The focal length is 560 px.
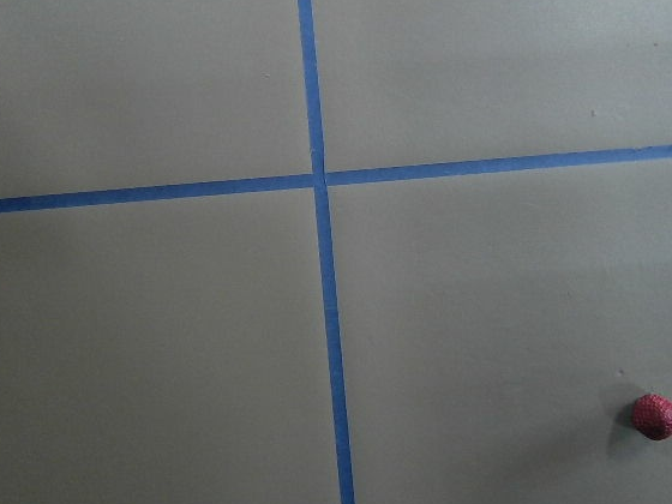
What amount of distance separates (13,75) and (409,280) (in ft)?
1.046

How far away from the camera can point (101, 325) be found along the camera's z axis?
0.396 meters

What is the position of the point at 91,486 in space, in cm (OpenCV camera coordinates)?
(-17.0, 16.4, 39.1)

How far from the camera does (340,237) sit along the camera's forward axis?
402 millimetres

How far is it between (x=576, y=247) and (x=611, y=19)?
17.2 cm

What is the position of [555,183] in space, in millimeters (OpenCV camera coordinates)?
(160, -51, 406)

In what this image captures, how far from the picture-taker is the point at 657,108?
409 mm

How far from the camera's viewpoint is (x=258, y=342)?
0.398m

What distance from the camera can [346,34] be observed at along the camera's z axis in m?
0.408

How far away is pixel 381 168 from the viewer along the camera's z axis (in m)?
0.404

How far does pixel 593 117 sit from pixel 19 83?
41.6cm

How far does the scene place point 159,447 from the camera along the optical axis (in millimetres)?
393

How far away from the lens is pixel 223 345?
15.64 inches

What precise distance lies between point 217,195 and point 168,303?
0.084 metres

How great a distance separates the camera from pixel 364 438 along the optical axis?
396 mm

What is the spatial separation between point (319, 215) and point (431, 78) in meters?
0.129

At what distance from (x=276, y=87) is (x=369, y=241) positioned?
0.130 m

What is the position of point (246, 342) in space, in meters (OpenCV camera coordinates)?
(-0.063, 0.064, 0.397)
